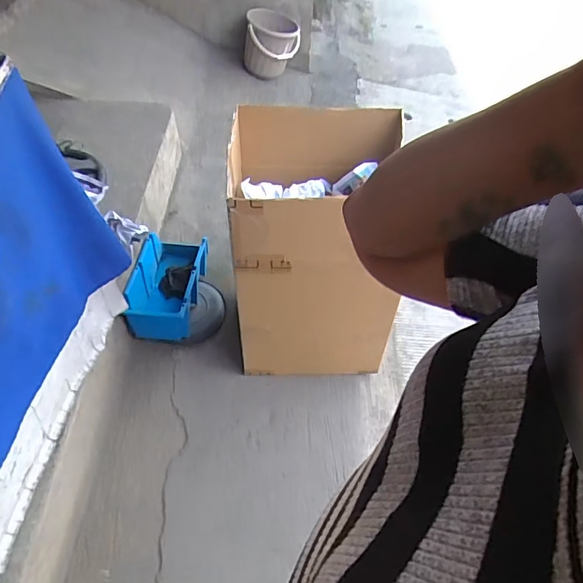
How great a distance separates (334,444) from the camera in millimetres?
1433

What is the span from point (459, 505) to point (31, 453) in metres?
1.140

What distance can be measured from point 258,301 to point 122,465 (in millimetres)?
646

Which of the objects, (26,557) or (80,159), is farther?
(80,159)

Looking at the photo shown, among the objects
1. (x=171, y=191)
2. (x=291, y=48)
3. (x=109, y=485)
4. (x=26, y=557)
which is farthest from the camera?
(x=291, y=48)

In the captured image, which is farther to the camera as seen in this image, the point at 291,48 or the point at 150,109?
the point at 291,48

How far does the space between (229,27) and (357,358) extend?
6.530ft

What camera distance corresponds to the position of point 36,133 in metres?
0.993

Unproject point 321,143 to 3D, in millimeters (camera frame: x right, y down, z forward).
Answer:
(81, -407, 1334)

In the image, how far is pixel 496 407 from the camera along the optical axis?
230mm

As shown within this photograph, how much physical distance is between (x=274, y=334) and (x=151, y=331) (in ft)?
1.665

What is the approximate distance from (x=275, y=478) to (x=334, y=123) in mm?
982

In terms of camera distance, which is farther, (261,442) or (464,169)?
(261,442)

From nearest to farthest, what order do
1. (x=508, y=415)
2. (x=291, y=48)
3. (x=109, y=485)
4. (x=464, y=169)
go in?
(x=508, y=415) < (x=464, y=169) < (x=109, y=485) < (x=291, y=48)

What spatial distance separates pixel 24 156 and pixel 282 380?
39.52 inches

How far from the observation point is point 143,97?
88.26 inches

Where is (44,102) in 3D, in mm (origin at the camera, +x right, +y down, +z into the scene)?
(-1071, -818, 2092)

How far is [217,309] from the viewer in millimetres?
1807

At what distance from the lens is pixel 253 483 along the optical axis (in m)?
1.343

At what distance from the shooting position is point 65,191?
3.540 feet

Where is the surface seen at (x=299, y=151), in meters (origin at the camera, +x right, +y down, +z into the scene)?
(0.022, -0.390, 1.348)

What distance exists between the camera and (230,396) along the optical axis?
5.175ft

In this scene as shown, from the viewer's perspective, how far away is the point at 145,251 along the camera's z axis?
1.773 m
